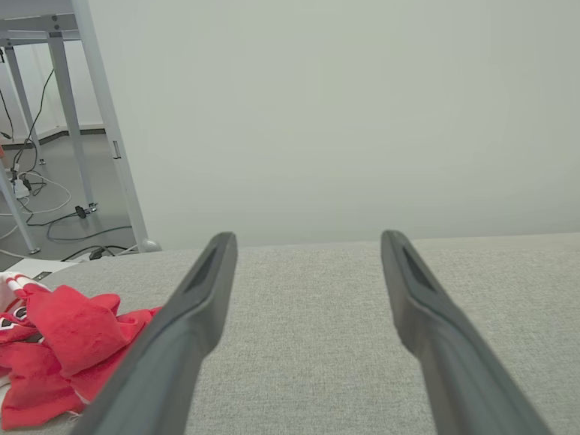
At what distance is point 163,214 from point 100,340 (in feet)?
1.709

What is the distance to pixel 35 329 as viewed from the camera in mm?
267

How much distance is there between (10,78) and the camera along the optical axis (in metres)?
2.247

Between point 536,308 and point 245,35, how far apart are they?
53.1 centimetres

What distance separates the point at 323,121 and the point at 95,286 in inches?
16.62

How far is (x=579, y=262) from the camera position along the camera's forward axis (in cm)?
40.0

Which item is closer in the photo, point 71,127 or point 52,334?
point 52,334

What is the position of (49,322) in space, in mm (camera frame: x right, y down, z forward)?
(-147, 64, 221)

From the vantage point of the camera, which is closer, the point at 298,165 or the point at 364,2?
the point at 364,2

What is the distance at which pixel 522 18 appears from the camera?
1.723 ft

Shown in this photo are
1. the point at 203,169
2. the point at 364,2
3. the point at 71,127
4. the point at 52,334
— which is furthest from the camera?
the point at 71,127

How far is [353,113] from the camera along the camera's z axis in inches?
24.04

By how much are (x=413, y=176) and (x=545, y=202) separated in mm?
250

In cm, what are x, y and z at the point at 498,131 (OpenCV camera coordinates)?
(34.9, -14.4, 60.3)

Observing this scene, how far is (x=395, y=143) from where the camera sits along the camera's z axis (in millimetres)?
627

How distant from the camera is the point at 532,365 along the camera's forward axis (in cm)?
27.2

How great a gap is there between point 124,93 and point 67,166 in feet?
6.041

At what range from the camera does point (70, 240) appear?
1.339 meters

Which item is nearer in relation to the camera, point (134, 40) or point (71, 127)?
point (134, 40)

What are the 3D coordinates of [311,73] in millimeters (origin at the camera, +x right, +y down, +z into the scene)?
(35, -232, 588)

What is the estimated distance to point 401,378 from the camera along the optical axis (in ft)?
0.890

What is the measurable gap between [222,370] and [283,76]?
0.467 meters

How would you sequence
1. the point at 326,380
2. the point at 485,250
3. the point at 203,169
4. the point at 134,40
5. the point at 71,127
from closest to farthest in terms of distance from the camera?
the point at 326,380, the point at 485,250, the point at 134,40, the point at 203,169, the point at 71,127
